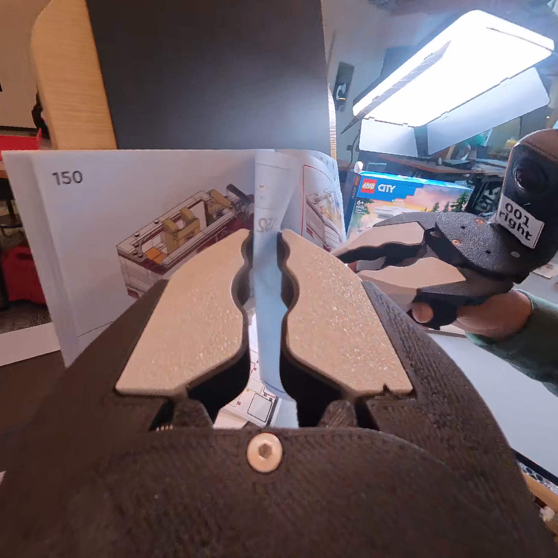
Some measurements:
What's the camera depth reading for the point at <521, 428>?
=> Approximately 41.2 cm.
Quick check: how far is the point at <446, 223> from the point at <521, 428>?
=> Approximately 33.0 cm.
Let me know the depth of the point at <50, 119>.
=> Looks like 14.6 cm.
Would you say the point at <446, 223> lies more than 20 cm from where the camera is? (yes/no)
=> yes
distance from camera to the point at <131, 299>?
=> Around 19.2 cm.
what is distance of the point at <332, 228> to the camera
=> I'd estimate 25.3 cm.
